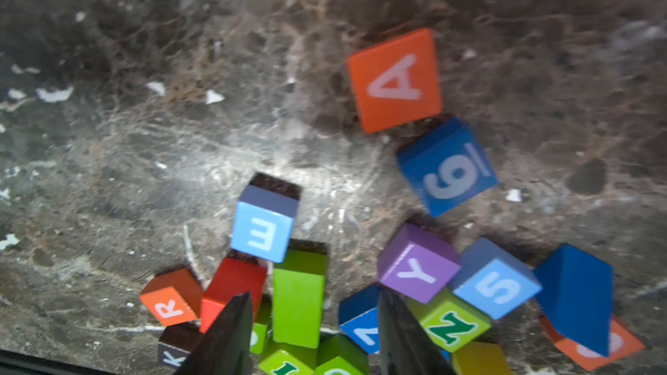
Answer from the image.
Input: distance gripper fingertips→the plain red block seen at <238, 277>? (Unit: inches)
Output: I'd put it at 3.0 inches.
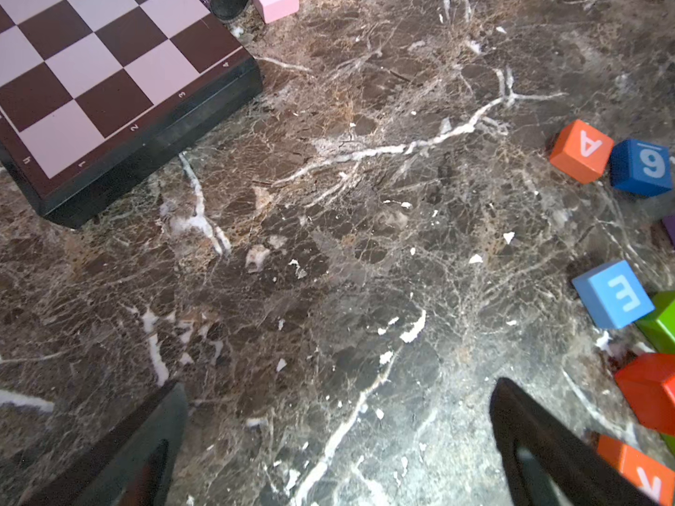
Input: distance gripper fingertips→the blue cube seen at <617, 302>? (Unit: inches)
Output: I'd put it at 7.3 inches.
